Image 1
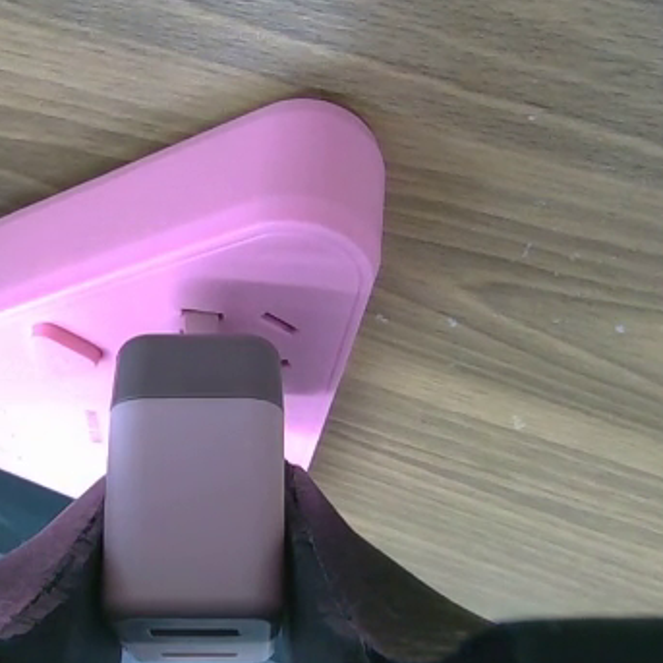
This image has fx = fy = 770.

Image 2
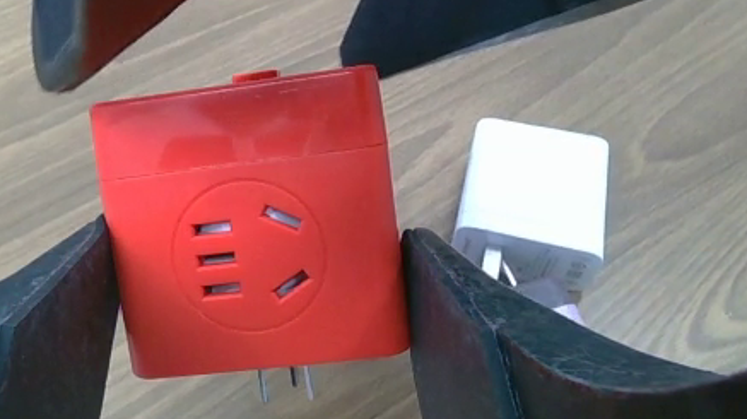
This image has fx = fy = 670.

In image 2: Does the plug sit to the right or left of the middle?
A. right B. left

B

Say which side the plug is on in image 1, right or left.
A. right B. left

B

